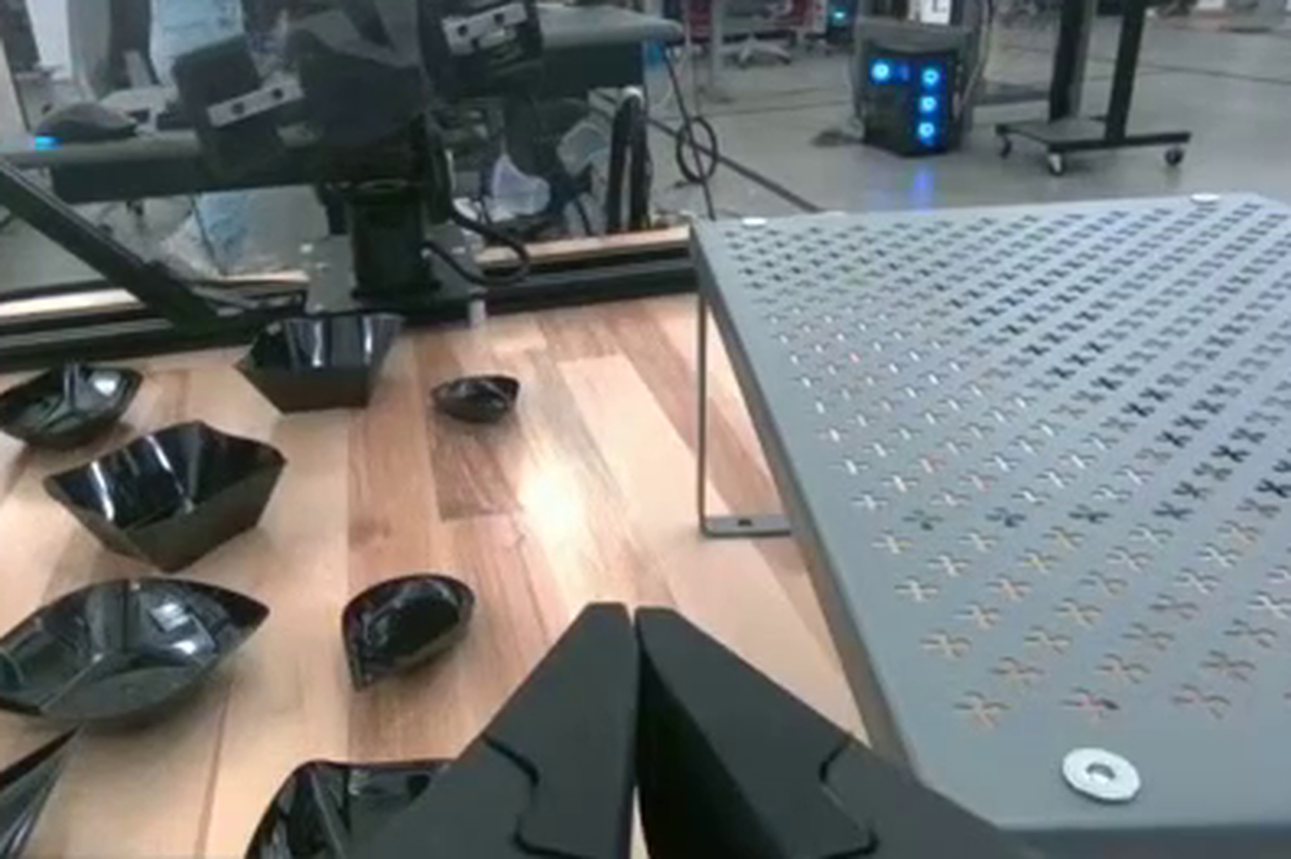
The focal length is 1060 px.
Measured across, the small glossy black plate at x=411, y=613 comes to 5.4 cm.
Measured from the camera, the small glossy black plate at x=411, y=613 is 40.7 cm away.
